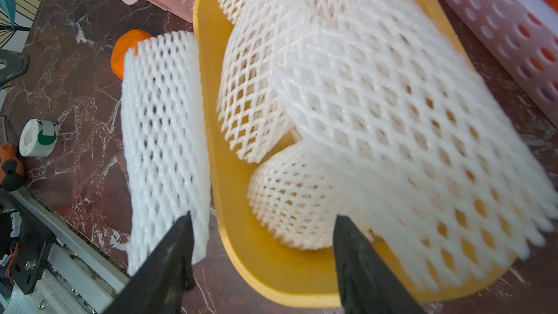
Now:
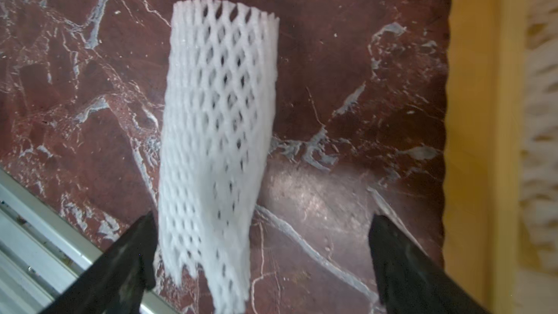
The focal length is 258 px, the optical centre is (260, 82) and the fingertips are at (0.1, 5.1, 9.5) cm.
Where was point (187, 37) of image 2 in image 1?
[135, 103]
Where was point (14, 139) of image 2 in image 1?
[73, 199]
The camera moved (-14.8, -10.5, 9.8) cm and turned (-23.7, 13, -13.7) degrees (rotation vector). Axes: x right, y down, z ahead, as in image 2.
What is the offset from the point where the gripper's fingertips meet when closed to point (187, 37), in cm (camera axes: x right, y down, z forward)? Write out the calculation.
Match in image 1: (135, 103)
Lens distortion: small
Corrected for the turn = (135, 103) rotated by (23.7, -13, 13.7) degrees = (49, -60)
Shift in x = 49 − 187 = -138 px
Pixels from centre = 49 − 260 = -211 px
Depth = (focal length × move right − pixels from centre × move ahead) / shift = (258 × (-14.8) − (-211) × 9.8) / (-138) = (-3818.4 − (-2067.8)) / (-138) = -1750.6 / (-138) = 12.7 cm
Right of the camera ≈ -3.6 cm
Down from the camera ≈ -2.0 cm
From the fingertips = (right, down, depth) − fingertips = (-3.6, -2.0, 12.7) − (0.1, 5.1, 9.5) = (-3.7, -7.1, 3.2) cm
Between the fingers? no
